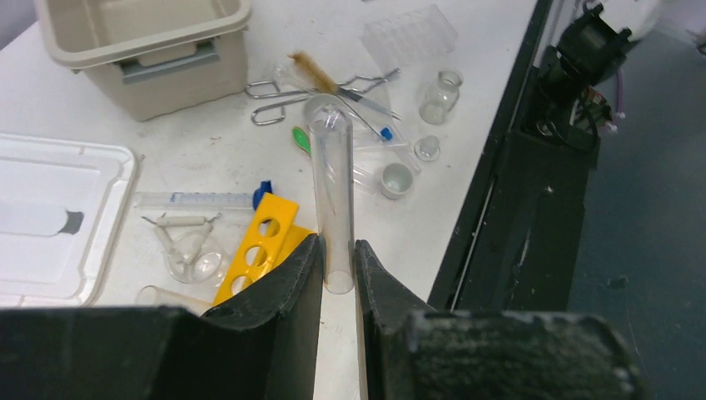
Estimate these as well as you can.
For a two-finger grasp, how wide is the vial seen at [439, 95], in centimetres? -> 4.4
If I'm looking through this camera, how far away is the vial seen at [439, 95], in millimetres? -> 501
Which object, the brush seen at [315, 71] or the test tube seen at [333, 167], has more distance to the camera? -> brush
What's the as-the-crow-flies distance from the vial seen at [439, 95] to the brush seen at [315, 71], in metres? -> 0.184
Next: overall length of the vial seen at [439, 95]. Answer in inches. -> 3.3
